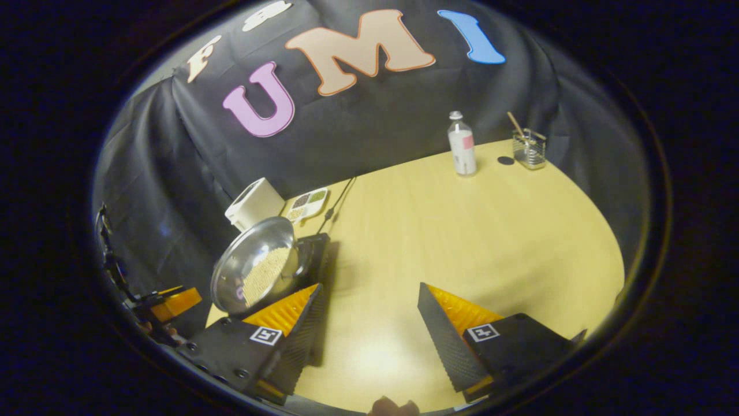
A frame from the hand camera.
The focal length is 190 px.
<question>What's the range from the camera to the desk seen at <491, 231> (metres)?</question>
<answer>0.307 metres</answer>
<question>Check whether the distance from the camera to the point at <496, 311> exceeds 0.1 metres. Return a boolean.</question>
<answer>true</answer>
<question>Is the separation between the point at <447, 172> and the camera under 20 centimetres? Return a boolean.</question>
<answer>false</answer>
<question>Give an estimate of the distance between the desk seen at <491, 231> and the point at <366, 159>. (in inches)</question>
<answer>18.9 inches</answer>
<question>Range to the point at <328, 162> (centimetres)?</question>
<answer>64.1 centimetres</answer>
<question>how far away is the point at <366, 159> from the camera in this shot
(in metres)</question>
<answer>0.632 metres</answer>
